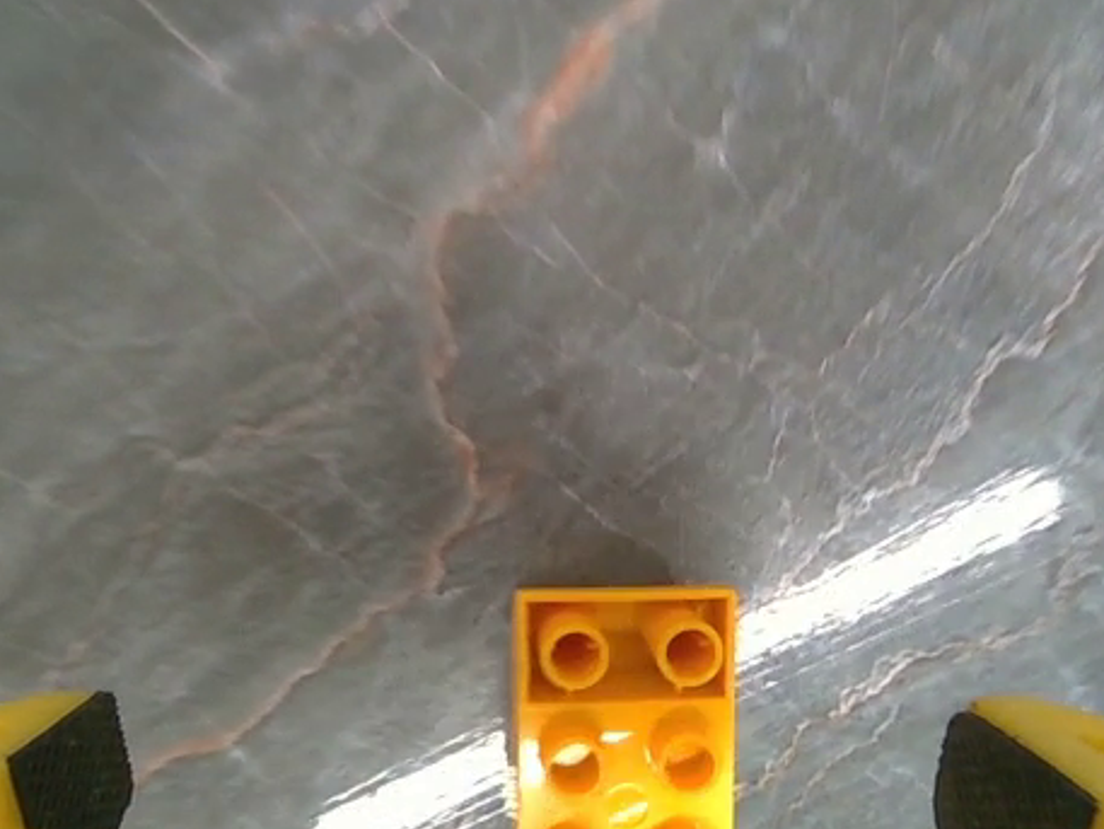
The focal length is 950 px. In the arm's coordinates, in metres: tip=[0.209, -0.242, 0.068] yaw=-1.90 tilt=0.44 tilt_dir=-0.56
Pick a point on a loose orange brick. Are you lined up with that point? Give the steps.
Loose orange brick: pixel (626, 764)
Where the gripper would land: (497, 598)
Offset right in the image ~ 0.017 m
Offset up in the image ~ -0.021 m
Image right, in the arm's axes = (cos(yaw), sin(yaw)) = (cos(-1.90), sin(-1.90)) = (-0.323, -0.946)
Image up, in the arm's axes = (-sin(yaw), cos(yaw)) = (0.946, -0.323)
Move = offset right * image right + offset up * image up = 0.017 * (-0.323, -0.946) + (-0.021) * (0.946, -0.323) = (-0.025, -0.009) m
Goal = tip + move = (0.209, -0.242) + (-0.025, -0.009) = (0.184, -0.251) m
Length of the move = sqrt((-0.025)**2 + (-0.009)**2) = 0.027 m
Lined up (within 0.02 m)? 0.027 >= 0.02, so no
